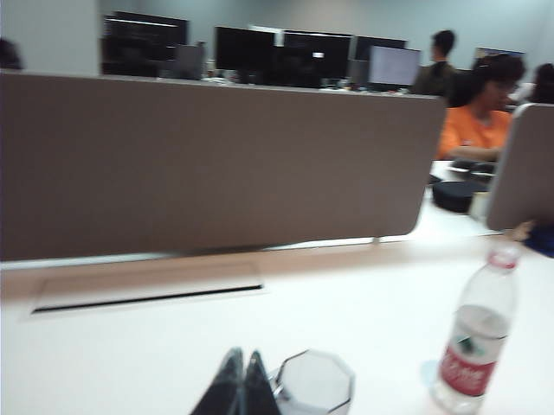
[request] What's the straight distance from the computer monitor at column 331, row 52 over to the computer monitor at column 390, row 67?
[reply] About 83.5 cm.
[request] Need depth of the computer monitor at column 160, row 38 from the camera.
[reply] About 386.8 cm.
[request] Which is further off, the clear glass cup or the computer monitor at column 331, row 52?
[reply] The computer monitor.
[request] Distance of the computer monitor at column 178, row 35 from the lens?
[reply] About 421.7 cm.
